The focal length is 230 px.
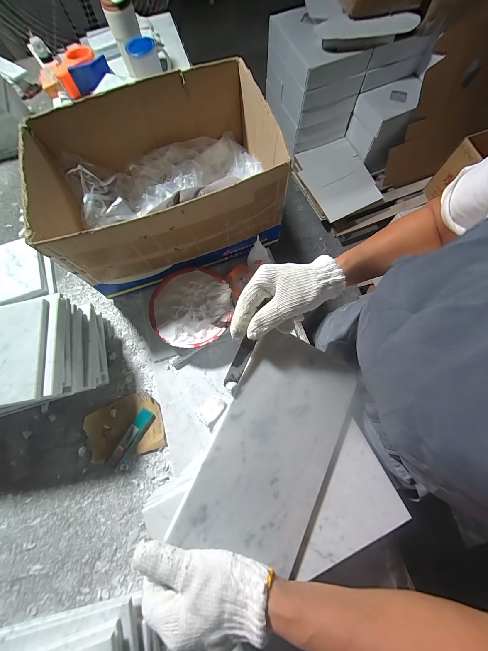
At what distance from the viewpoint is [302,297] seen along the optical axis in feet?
0.847

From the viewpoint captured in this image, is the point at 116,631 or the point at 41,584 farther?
the point at 41,584

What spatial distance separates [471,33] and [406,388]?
5.711ft

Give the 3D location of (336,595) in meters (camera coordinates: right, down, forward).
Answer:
(0.091, 0.265, 0.229)

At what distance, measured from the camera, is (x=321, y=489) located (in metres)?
0.298

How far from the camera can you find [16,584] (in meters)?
0.406

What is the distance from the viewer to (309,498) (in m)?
0.290

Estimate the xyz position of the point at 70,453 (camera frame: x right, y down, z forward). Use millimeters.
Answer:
(-338, 251, 456)

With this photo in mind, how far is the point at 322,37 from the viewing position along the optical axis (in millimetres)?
1003

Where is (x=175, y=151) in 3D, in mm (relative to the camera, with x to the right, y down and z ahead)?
(-153, -391, 524)

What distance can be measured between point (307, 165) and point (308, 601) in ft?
5.410

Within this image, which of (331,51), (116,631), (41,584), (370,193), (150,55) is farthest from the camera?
(370,193)

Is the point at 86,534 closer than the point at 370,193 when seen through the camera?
Yes

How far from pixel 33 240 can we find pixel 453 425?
52.6cm

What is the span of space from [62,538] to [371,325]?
62.4 cm

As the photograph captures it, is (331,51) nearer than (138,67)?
No

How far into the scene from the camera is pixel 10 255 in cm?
56.4

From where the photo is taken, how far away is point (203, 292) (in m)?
0.471

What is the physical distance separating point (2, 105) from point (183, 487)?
1.034 meters

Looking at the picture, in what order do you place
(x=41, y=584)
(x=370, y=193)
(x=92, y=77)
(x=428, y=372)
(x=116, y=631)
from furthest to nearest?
1. (x=370, y=193)
2. (x=92, y=77)
3. (x=41, y=584)
4. (x=116, y=631)
5. (x=428, y=372)

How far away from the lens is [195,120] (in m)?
0.527

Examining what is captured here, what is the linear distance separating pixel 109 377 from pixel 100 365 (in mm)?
43

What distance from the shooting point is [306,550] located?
28.4 cm
